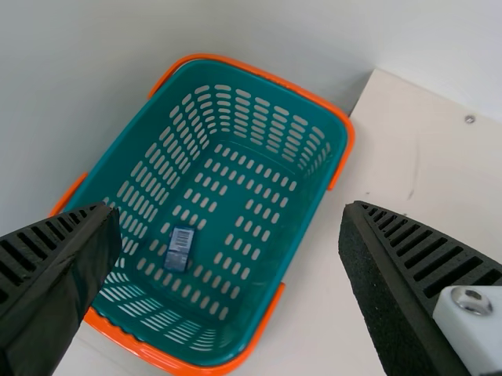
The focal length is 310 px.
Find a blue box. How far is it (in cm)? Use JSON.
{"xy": [179, 247], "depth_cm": 51.1}
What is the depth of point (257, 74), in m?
0.448
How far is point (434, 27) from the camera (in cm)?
41.7
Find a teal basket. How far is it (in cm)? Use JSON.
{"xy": [294, 236], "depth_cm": 35.0}
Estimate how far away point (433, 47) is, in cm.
44.0
